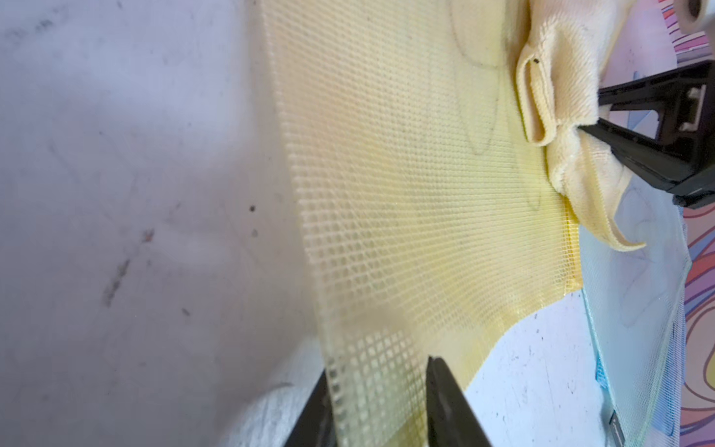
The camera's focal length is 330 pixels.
viewer distance to the spot at column 425, row 153 - 13 centimeters.
distance camera to the spot at column 508, row 30 - 18 centimeters.
the spot at column 188, row 173 depth (from camera) - 9 centimeters.
the spot at column 481, row 374 or the spot at column 1, row 249 nearer camera - The spot at column 1, row 249.
